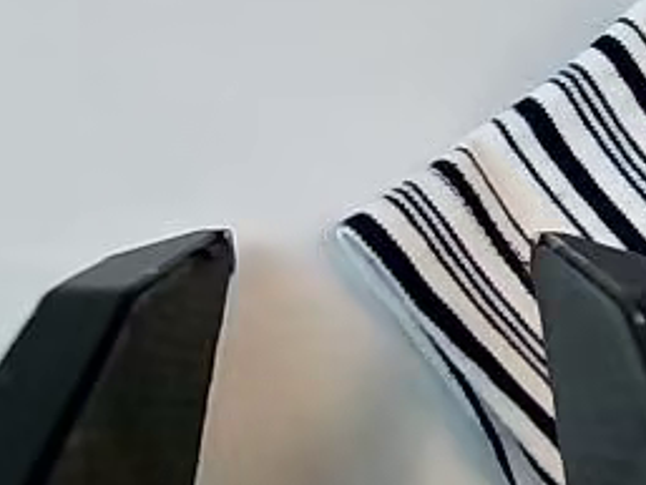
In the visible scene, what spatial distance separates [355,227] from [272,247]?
0.042 ft

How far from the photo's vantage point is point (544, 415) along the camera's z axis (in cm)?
11.2

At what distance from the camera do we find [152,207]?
111mm

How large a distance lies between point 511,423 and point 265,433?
0.119 ft

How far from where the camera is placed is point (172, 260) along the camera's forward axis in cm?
8.3

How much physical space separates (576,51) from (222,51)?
2.70 inches

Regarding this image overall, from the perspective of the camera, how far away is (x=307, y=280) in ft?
0.369

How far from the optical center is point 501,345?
0.114 meters

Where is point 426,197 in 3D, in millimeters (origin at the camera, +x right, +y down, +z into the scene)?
(16, -7, 120)

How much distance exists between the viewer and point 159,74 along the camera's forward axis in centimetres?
11.9

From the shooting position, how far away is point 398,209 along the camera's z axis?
0.118m

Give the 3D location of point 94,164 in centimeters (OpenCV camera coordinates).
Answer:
(-3.2, -1.1, 11.2)

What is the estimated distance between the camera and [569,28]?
5.72 inches

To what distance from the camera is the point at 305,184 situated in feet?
0.383

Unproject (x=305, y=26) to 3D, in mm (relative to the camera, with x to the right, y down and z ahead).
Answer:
(-3, -37, 128)

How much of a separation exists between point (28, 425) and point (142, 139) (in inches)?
2.36
